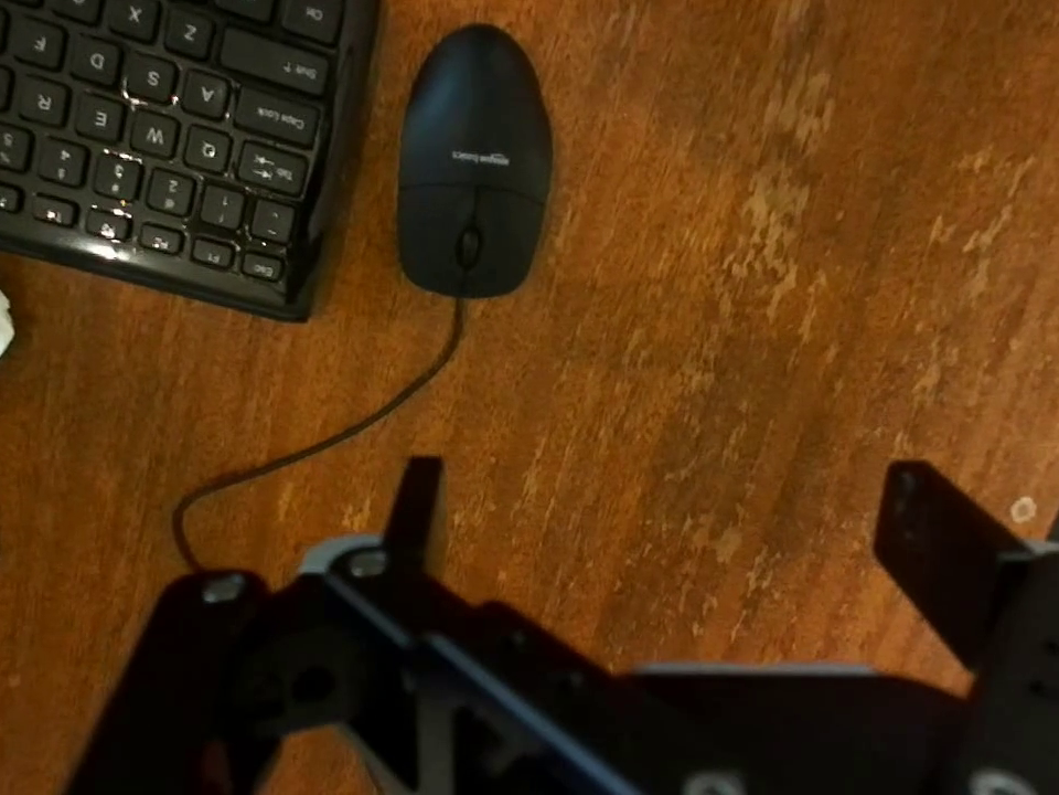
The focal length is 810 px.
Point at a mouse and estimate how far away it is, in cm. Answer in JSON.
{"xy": [479, 139], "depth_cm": 30.5}
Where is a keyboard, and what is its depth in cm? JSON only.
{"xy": [110, 136], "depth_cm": 29.3}
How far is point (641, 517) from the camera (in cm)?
40.5
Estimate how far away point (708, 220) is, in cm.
36.2
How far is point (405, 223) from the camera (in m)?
0.320
